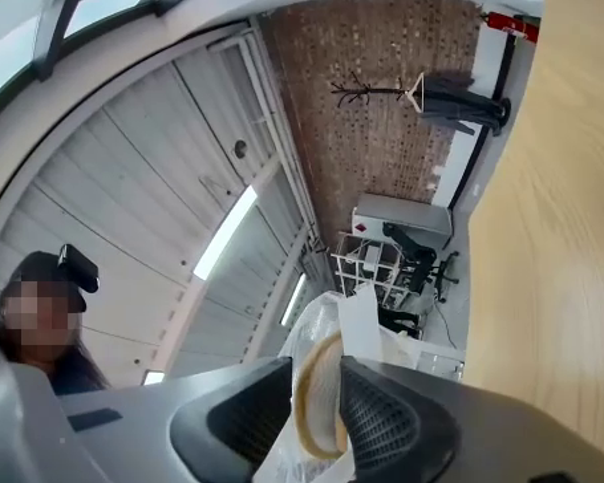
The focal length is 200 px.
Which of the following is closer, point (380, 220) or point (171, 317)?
point (171, 317)

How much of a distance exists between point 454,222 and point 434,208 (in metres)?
0.380

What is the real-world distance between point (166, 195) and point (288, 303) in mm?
3109

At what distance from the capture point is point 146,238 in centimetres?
162.5

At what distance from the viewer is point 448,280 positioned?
80.38 inches

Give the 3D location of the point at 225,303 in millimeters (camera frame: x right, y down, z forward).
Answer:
(-1140, 888, 2782)

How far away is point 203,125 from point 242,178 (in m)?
0.874

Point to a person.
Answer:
[57,341]

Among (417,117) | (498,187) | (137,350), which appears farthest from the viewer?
(417,117)

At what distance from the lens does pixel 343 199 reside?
3636 millimetres

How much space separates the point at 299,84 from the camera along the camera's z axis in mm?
2198

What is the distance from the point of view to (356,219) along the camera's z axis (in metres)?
3.045

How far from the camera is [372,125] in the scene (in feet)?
7.518

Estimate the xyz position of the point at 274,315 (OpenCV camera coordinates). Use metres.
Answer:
(-0.580, 1.486, 3.897)

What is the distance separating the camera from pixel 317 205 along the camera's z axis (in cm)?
406.4

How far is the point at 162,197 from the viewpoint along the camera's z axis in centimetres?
171.0

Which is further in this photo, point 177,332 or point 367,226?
point 367,226

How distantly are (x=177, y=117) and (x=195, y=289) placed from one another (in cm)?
177.6
